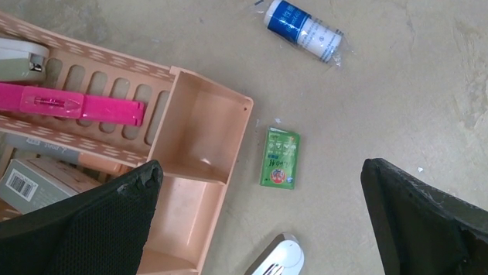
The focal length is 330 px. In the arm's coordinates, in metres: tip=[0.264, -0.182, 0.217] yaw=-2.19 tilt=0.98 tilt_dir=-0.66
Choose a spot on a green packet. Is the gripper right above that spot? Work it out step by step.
Green packet: pixel (281, 142)
Where the gripper would land: (265, 163)
Gap right in the image ≈ 0.017 m
Gap up in the image ≈ 0.022 m
Image right, in the arm's axes = (cos(yaw), sin(yaw)) = (cos(-2.19), sin(-2.19)) = (-0.580, -0.814)
Image up, in the arm's axes = (-sin(yaw), cos(yaw)) = (0.814, -0.580)
Move = gap right × image right + gap up × image up = 0.017 × (-0.580, -0.814) + 0.022 × (0.814, -0.580) = (0.008, -0.027) m
Goal = tip + move = (0.264, -0.182) + (0.008, -0.027) = (0.272, -0.209) m
Distance to move = √(0.008² + (-0.027)²) = 0.028 m
Lined up (within 0.02 m)? 0.028 ≥ 0.02, so no
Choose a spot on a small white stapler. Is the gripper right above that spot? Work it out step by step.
Small white stapler: pixel (272, 273)
Where the gripper would land: (265, 163)
Gap right in the image ≈ 0.008 m
Gap up in the image ≈ -0.102 m
Image right, in the arm's axes = (cos(yaw), sin(yaw)) = (cos(-2.19), sin(-2.19)) = (-0.580, -0.814)
Image up, in the arm's axes = (-sin(yaw), cos(yaw)) = (0.814, -0.580)
Move = gap right × image right + gap up × image up = 0.008 × (-0.580, -0.814) + (-0.102) × (0.814, -0.580) = (-0.088, 0.053) m
Goal = tip + move = (0.264, -0.182) + (-0.088, 0.053) = (0.176, -0.129) m
Distance to move = √((-0.088)² + 0.053²) = 0.103 m
Lined up (within 0.02 m)? 0.103 ≥ 0.02, so no
